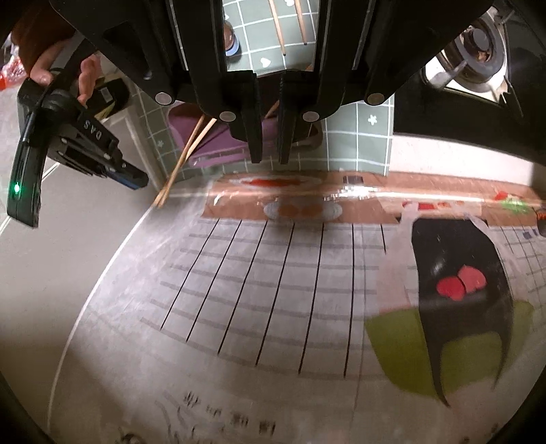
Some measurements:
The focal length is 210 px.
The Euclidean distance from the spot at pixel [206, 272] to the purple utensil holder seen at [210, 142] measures 7 inches.
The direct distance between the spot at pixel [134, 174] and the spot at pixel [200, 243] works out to 6 inches.
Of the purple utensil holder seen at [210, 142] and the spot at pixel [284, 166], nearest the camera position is the purple utensil holder seen at [210, 142].
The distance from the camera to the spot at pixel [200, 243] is 12 inches.
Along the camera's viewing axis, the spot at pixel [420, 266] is 8 inches out.
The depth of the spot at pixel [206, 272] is 10 inches.
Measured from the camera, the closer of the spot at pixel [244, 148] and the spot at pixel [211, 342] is the spot at pixel [211, 342].
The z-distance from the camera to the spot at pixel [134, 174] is 7 inches.
